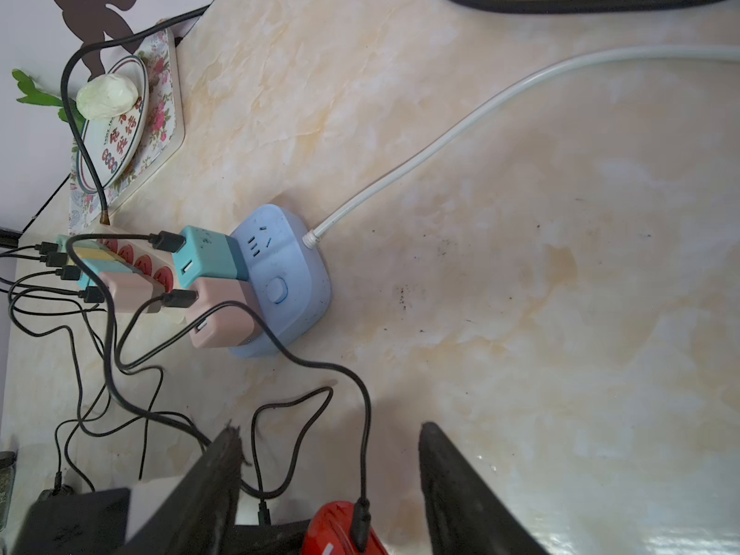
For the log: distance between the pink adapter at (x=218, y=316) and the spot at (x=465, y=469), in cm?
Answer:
16.5 centimetres
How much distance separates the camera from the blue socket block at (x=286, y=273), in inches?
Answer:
8.8 inches
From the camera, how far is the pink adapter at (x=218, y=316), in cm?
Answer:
18.9 centimetres
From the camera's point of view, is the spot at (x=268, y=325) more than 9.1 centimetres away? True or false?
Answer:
True
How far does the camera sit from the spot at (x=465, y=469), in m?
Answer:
0.078 metres
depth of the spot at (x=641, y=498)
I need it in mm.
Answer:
159 millimetres
